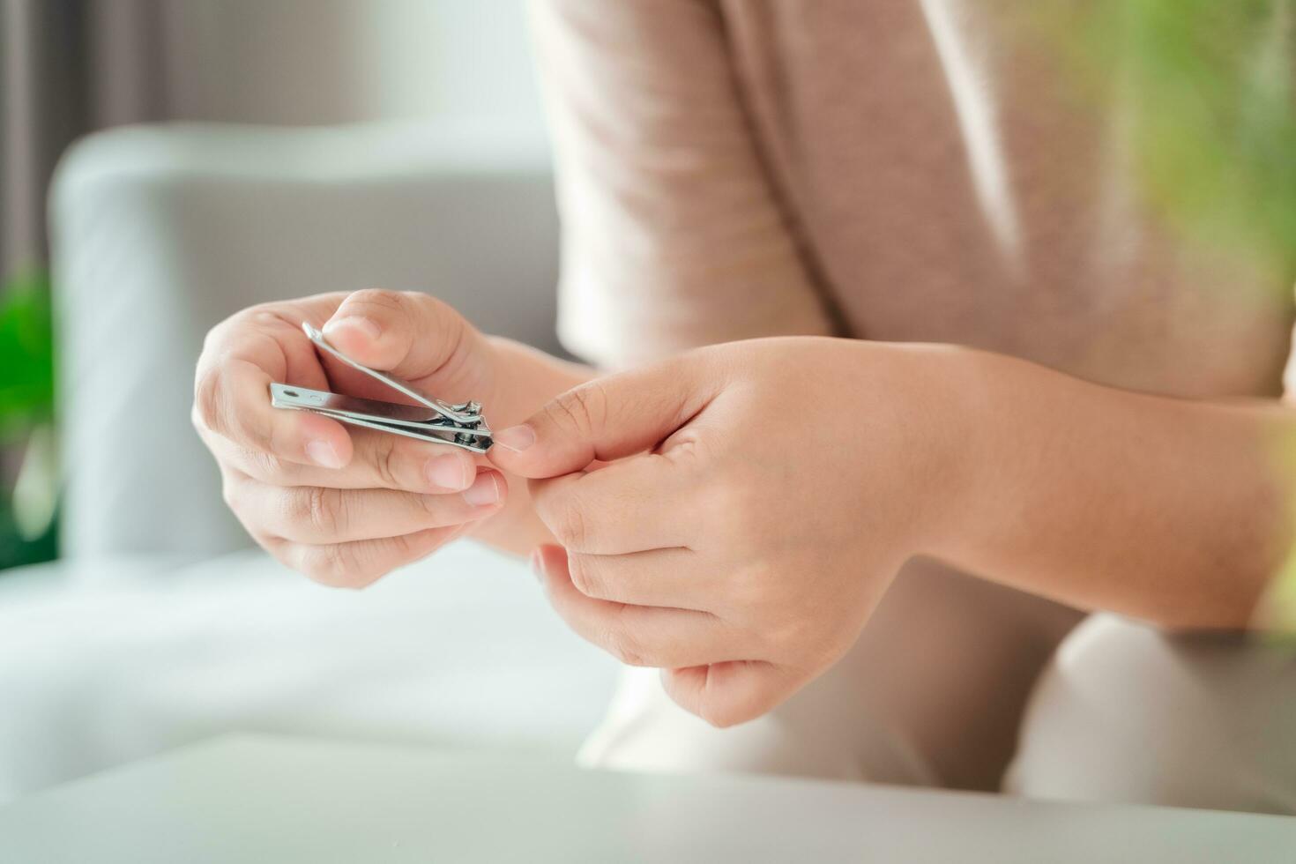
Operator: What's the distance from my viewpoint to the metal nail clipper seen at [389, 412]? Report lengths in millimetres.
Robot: 468
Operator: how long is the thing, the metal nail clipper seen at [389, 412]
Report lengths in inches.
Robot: 2.2
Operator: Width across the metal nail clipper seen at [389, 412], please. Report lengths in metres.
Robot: 0.013
